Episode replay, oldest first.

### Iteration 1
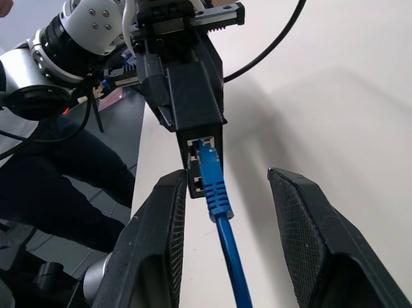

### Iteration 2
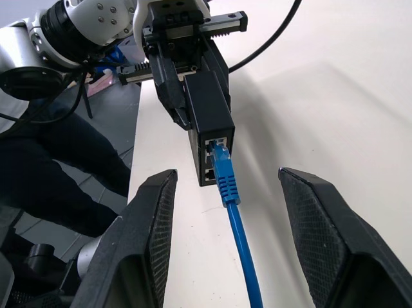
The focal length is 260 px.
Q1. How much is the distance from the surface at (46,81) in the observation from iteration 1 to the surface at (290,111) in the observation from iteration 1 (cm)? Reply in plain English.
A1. It's about 24.7 centimetres.

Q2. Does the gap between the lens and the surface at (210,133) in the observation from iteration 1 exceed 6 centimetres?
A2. yes

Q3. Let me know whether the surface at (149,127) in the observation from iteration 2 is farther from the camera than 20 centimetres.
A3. yes

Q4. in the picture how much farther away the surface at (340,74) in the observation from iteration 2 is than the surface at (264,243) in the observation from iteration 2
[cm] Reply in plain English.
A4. The surface at (340,74) in the observation from iteration 2 sits 8.2 centimetres further back.

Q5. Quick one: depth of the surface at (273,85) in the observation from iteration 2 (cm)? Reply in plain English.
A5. The camera is 30.3 centimetres from the surface at (273,85) in the observation from iteration 2.

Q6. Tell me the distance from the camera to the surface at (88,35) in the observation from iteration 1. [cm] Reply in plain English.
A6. I'd say 21.6 centimetres.

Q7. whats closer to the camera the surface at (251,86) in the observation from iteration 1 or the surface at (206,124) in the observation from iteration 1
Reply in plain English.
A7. Looks like the surface at (206,124) in the observation from iteration 1.

